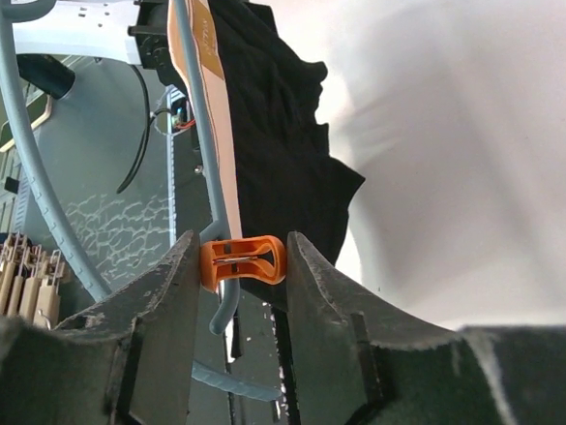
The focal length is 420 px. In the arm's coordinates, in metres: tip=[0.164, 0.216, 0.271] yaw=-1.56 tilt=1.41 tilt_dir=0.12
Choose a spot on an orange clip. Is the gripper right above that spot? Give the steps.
Orange clip: at (250, 258)
Where the gripper would land: (244, 240)
Offset right in the image ≈ 0.006 m
Offset up in the image ≈ -0.009 m
Image right, in the arm's axes = (cos(yaw), sin(yaw)) = (cos(-1.56), sin(-1.56)) = (0.011, -1.000)
Image up, in the arm's axes = (-sin(yaw), cos(yaw)) = (1.000, 0.011)
Move = offset right × image right + offset up × image up = 0.006 × (0.011, -1.000) + (-0.009) × (1.000, 0.011) = (-0.009, -0.006) m
New position = tip + move = (0.164, 0.216) + (-0.009, -0.006) = (0.155, 0.210) m
Distance to move = √((-0.009)² + (-0.006)²) = 0.011 m
Lined up (within 0.02 m)? 0.011 < 0.02, so yes
